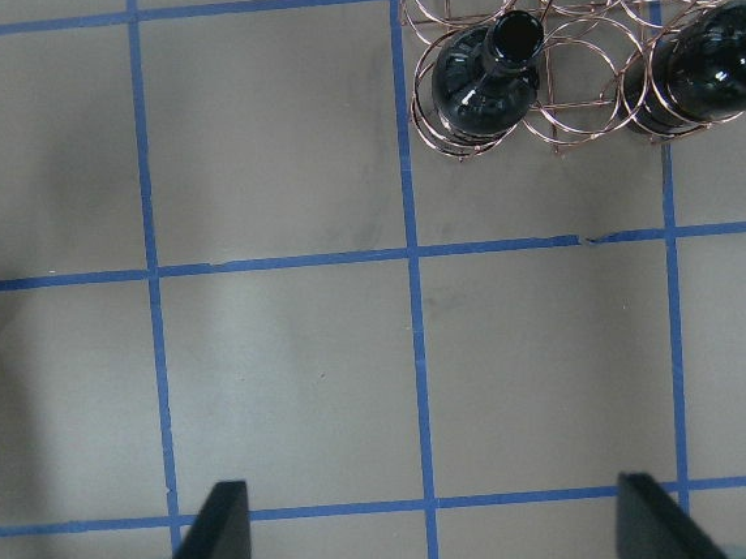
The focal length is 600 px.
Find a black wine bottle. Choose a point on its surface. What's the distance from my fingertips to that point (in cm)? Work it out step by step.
Where the fingertips would meet: pixel (429, 489), depth: about 16.0 cm
Black wine bottle: pixel (729, 59), depth: about 37.8 cm
Ahead = object depth - fingertip depth = 37.8 - 16.0 = 21.8 cm
Right of the fingertips: about 20.4 cm
Down from the fingertips: about -18.9 cm
Total distance = sqrt(ahead^2 + right^2 + down^2) = sqrt(21.8^2 + 20.4^2 + (-18.9)^2) = 35.3 cm
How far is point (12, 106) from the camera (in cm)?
56.0
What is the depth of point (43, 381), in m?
0.571
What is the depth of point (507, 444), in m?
0.565
